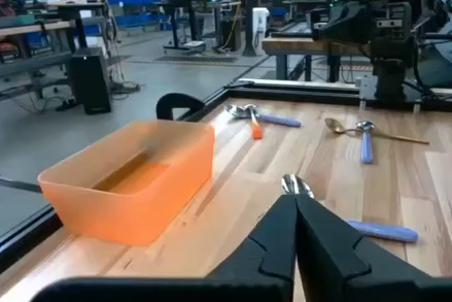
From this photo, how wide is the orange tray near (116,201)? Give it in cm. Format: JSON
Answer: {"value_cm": 19.4}
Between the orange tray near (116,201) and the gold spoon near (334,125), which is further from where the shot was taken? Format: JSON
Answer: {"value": "gold spoon"}
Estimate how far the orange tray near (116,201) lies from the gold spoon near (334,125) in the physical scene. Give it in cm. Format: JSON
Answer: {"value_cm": 40.2}
